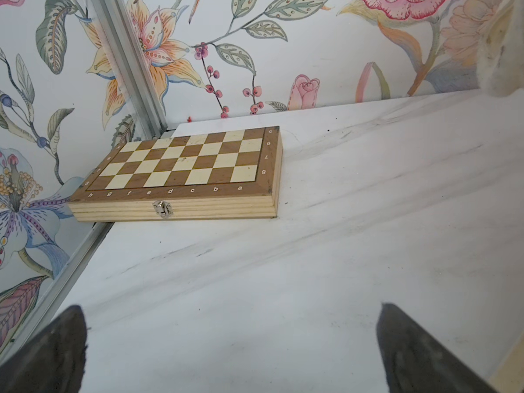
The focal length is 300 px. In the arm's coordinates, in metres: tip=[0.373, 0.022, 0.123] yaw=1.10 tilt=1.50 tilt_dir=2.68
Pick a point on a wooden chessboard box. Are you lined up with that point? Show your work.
Wooden chessboard box: pixel (180, 171)
Where the gripper would land if lowered straight down: below the image
Error right in the image ≈ -0.077 m
Error up in the image ≈ 0.224 m
Image right, in the arm's axes = (cos(yaw), sin(yaw)) = (cos(1.10), sin(1.10)) = (0.454, 0.891)
Image up, in the arm's axes = (-sin(yaw), cos(yaw)) = (-0.891, 0.454)
Move = error right × image right + error up × image up = -0.077 × (0.454, 0.891) + 0.224 × (-0.891, 0.454) = (-0.235, 0.033) m
New position = tip + move = (0.373, 0.022) + (-0.235, 0.033) = (0.138, 0.055) m
Distance to move = √((-0.235)² + 0.033²) = 0.237 m
Lined up (within 0.02 m)? 0.237 ≥ 0.02, so no
